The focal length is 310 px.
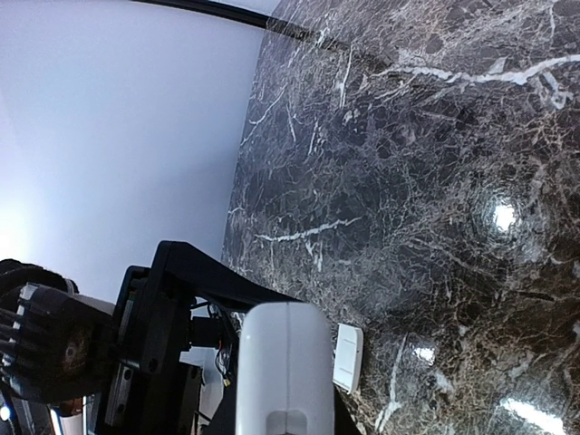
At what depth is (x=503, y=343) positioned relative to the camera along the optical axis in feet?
0.35

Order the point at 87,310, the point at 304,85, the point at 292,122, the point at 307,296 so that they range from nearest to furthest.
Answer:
1. the point at 87,310
2. the point at 307,296
3. the point at 304,85
4. the point at 292,122

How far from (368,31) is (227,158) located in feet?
1.83

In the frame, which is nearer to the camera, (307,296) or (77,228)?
(307,296)

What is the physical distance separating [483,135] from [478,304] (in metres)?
0.09

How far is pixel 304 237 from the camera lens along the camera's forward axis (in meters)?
0.32

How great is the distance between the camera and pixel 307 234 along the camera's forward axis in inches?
12.41

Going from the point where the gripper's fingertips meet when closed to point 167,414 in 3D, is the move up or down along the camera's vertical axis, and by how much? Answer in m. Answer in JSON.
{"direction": "down", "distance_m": 0.062}

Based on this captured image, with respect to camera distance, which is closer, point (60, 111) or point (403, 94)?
point (403, 94)

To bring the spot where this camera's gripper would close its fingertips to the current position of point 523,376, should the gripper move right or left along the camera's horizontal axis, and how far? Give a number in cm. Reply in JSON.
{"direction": "right", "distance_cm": 10.2}

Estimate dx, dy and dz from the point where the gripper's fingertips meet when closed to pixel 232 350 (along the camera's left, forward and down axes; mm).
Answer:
(87, 418, 181)

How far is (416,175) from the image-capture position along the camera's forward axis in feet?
0.59

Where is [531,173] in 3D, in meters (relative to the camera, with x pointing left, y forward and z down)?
(-0.111, 0.106, -0.020)

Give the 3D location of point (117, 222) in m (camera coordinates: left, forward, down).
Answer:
(0.404, 0.694, 0.010)

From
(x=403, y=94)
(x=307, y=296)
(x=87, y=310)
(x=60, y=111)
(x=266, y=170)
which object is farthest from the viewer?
(x=60, y=111)

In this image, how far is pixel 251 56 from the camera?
0.76 m

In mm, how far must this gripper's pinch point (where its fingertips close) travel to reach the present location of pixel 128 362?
80

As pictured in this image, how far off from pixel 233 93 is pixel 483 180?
724 mm

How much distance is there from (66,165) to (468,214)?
81.0 centimetres

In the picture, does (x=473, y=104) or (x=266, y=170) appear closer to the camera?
(x=473, y=104)

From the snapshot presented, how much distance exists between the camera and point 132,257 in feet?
2.34

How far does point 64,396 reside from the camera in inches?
2.89

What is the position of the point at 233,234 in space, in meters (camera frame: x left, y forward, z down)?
(0.100, 0.644, 0.033)

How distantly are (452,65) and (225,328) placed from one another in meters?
0.55

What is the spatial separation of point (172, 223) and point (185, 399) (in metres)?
0.63

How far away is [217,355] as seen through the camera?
2.058 ft

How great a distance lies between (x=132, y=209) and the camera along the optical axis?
0.70 m
